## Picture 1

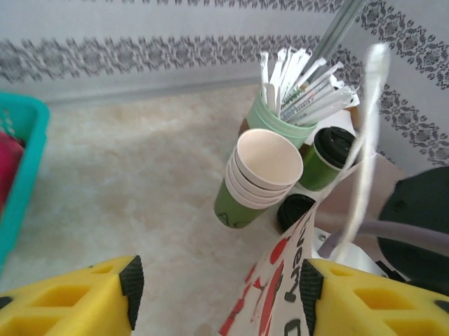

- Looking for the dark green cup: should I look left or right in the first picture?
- Right.
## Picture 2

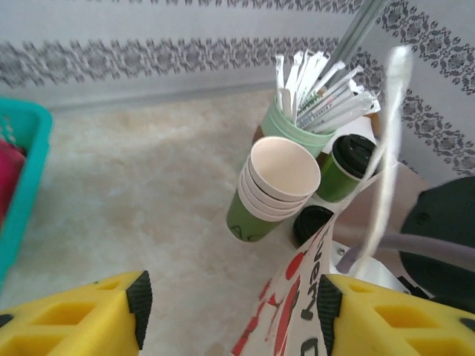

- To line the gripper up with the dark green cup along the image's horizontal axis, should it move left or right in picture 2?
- Right.
